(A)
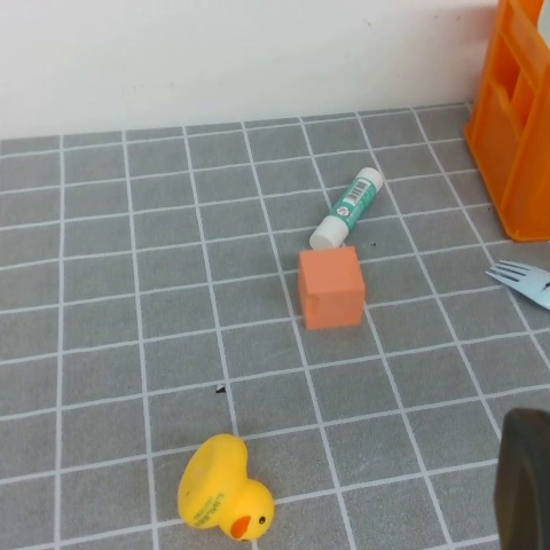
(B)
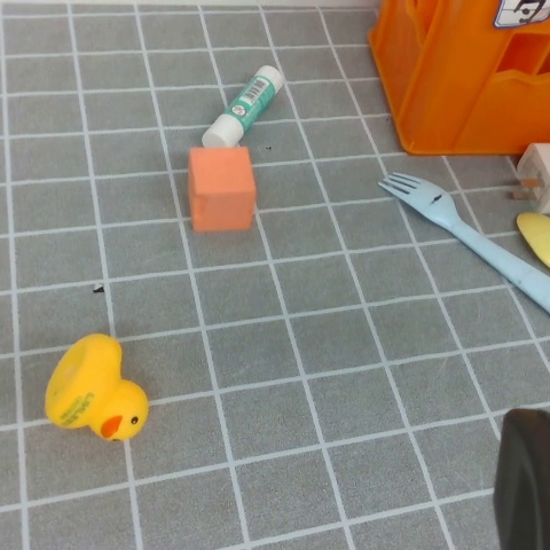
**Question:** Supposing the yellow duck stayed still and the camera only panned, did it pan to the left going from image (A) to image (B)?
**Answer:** No

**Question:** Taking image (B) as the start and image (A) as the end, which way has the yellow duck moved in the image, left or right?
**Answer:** Right

